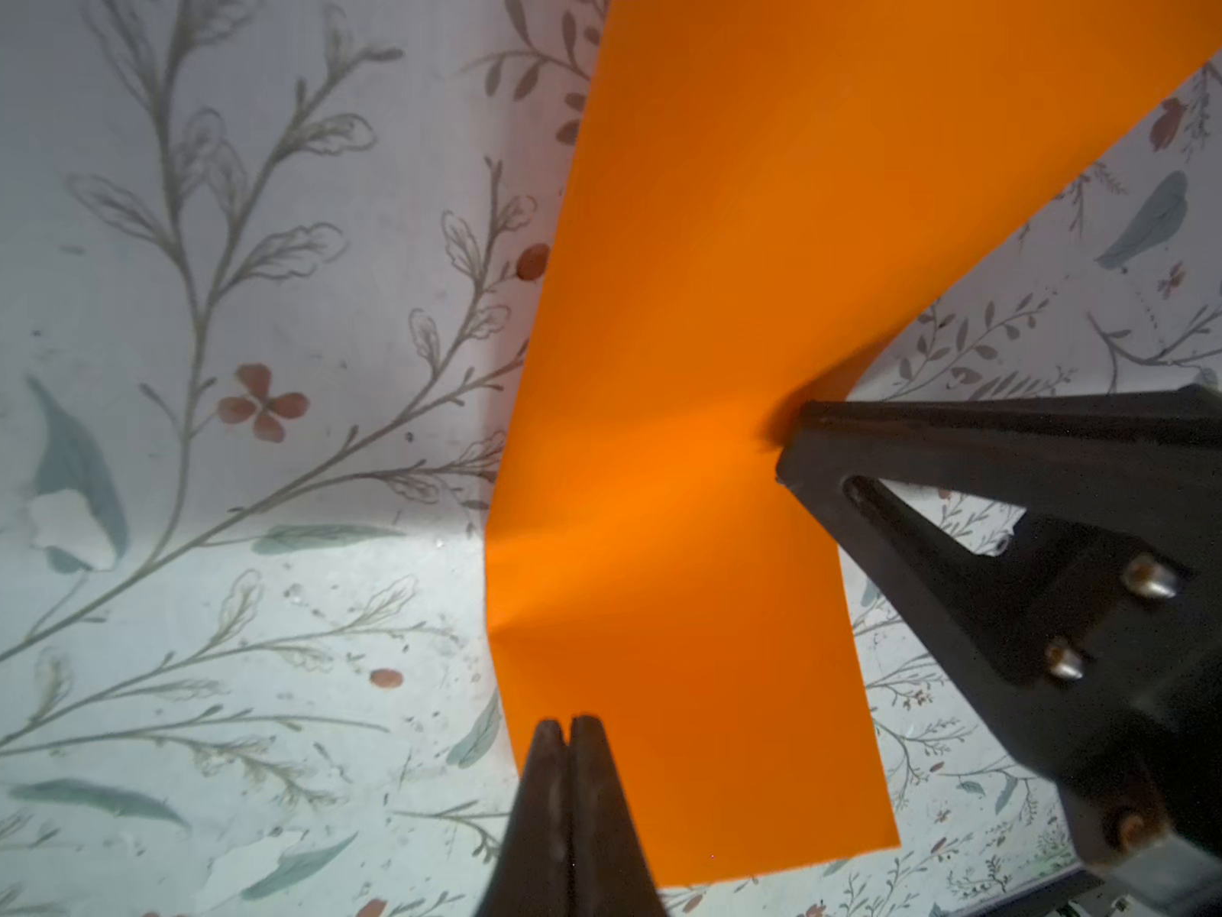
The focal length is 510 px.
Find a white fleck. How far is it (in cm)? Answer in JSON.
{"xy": [63, 520], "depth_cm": 9.4}
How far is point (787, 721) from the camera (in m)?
0.159
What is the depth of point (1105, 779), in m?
0.094
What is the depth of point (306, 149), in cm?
8.5
